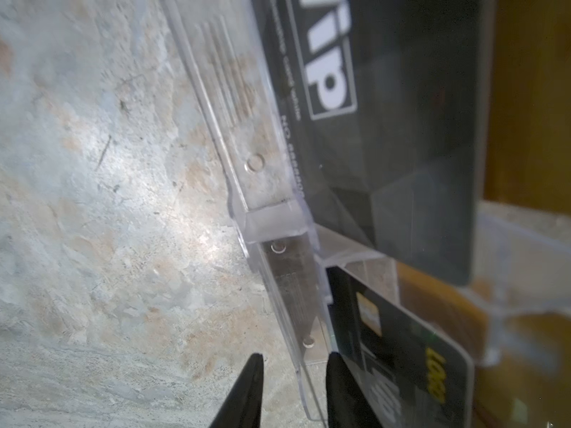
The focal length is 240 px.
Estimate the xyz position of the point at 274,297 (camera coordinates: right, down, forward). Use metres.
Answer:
(-0.006, 0.044, 0.132)

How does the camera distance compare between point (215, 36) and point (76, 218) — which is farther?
point (76, 218)

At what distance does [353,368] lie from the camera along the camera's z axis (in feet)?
0.278

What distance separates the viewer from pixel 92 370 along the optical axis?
0.520ft

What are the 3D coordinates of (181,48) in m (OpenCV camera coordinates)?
(-0.039, -0.057, 0.094)

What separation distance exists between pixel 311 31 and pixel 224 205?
0.080 meters

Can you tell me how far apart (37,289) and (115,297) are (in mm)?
44

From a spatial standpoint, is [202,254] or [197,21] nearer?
[197,21]

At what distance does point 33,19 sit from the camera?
0.093 m

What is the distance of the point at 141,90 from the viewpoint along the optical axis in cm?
9.9

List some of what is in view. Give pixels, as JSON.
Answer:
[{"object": "black card", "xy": [404, 352]}, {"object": "clear acrylic stand", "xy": [282, 230]}]

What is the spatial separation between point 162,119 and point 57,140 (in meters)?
0.048

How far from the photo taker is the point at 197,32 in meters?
0.092

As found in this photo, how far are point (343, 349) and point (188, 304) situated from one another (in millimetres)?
92

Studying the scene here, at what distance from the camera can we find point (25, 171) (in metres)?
0.113

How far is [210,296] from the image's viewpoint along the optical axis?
0.134 metres

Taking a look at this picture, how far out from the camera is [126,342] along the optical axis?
14.9cm
